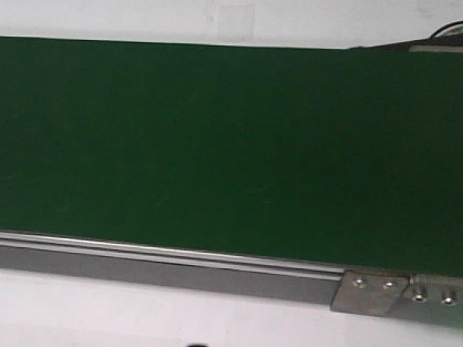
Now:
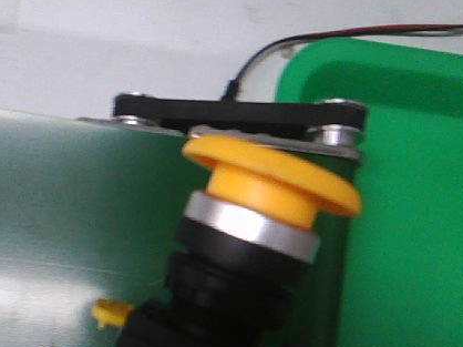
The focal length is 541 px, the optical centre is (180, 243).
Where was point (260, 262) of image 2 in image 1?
moved
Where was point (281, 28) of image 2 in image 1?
[448, 18]
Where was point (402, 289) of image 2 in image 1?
out of view
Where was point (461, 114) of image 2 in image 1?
out of view
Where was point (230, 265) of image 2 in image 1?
moved
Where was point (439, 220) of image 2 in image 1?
out of view
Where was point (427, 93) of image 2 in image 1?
out of view
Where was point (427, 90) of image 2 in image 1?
out of view
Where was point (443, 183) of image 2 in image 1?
out of view
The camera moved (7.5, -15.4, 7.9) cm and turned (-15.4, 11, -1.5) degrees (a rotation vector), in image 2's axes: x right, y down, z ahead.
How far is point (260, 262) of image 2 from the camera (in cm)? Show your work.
Match in image 1: it moved, so can't triangulate
Estimated depth ≈ 9.9 cm
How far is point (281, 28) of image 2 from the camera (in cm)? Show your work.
Match in image 1: (448, 18)
Lens distortion: small
With the camera's turn undone = (448, 18) rotated by (15.4, -11, 1.5) degrees = (367, -144)
Shift in y = -144 - 28 = -172 px
Pixels from centre = -144 - 243 = -387 px
Depth = (focal length × move down - pixels from centre × move ahead) / shift = (541 × (-15.4) - (-387) × 7.9) / (-172) = (-8331.4 - (-3057.3)) / (-172) = -5274.1 / (-172) = 30.7 cm
